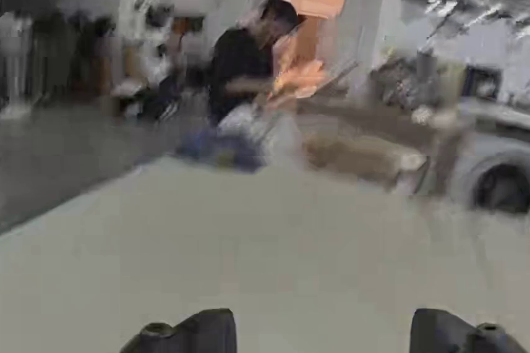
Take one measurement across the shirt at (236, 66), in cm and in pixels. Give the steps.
Actual span ≈ 42.9 cm
Edge pixels: (208, 103), (257, 42)
Span in the image = √((257 − 208)² + (103 − 42)²) = 78 px
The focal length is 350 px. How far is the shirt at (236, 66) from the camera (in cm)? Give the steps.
Distance = focal length × actual span / span in the image = 350 × 42.9 / 78 = 192.5 cm
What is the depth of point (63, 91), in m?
4.023
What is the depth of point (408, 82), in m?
1.813
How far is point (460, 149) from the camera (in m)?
1.611
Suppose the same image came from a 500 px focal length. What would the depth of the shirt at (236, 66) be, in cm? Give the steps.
Distance = focal length × actual span / span in the image = 500 × 42.9 / 78 = 275.0 cm
